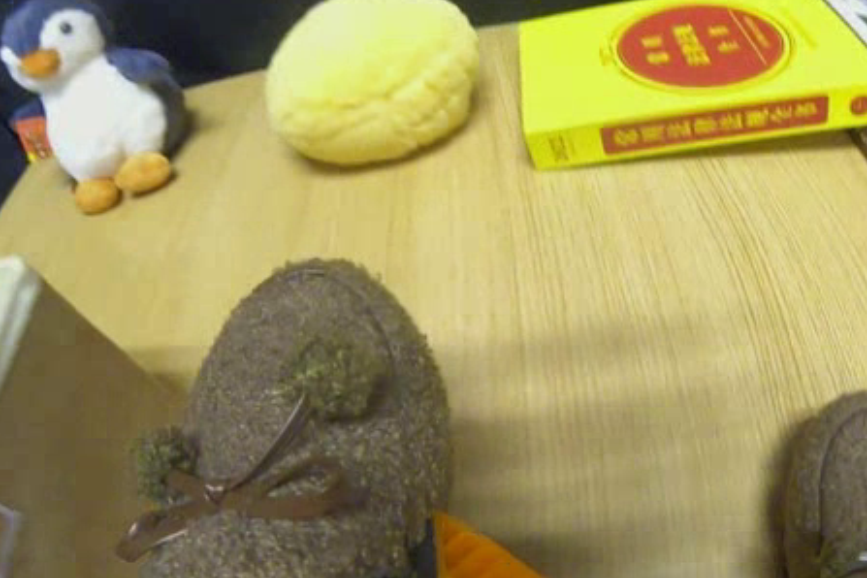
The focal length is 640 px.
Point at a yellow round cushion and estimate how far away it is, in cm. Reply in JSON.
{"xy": [371, 76], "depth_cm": 41.7}
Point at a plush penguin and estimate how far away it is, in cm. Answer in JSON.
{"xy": [90, 99], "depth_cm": 50.0}
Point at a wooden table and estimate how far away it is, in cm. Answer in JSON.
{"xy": [658, 317], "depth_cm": 33.4}
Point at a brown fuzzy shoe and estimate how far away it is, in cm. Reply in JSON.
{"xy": [295, 441], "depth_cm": 12.6}
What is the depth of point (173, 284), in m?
0.458
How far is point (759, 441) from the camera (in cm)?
27.0
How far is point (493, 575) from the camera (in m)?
0.108
